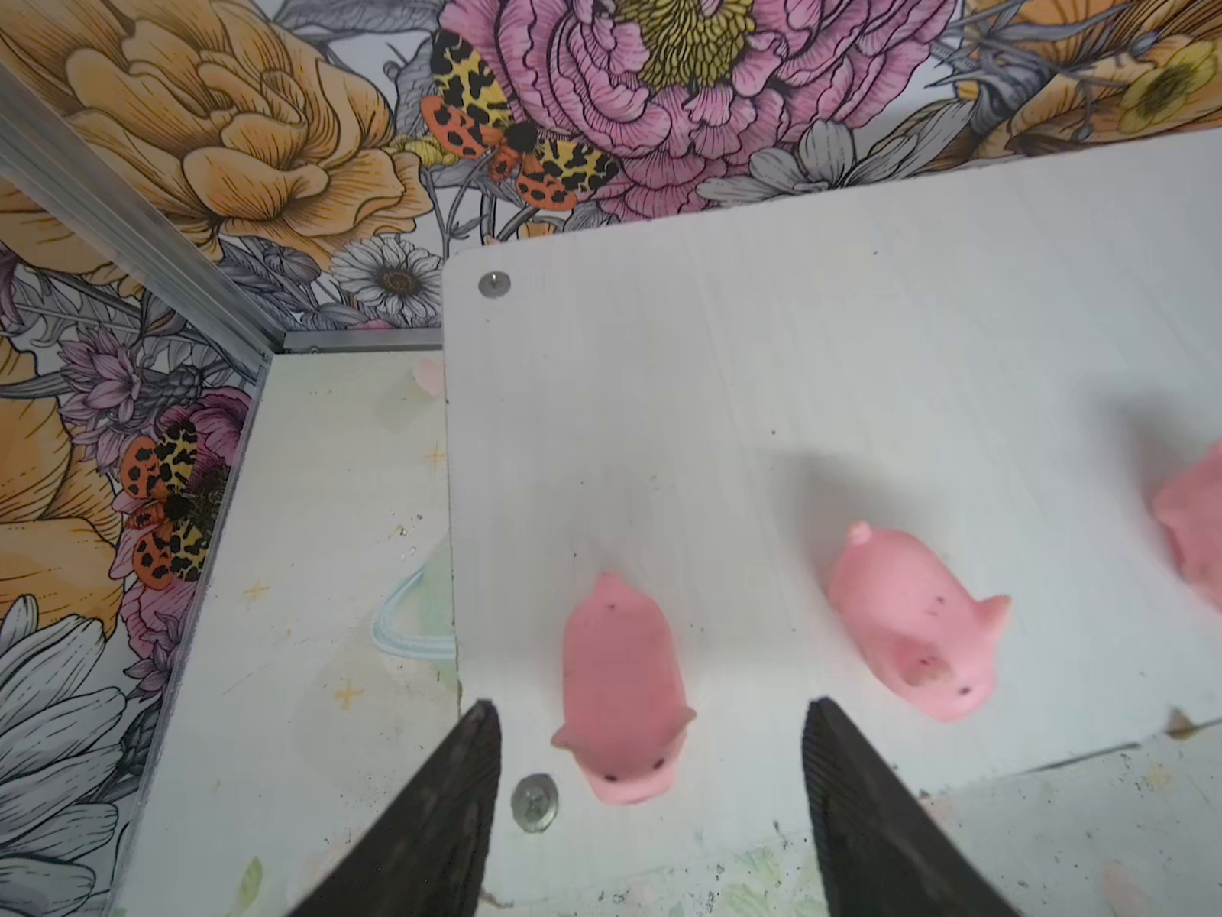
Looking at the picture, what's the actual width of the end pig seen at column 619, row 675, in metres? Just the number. 0.029
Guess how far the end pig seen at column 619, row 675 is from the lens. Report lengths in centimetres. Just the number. 12.0
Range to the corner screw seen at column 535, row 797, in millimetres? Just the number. 133
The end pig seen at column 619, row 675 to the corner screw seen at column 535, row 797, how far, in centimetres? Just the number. 4.4
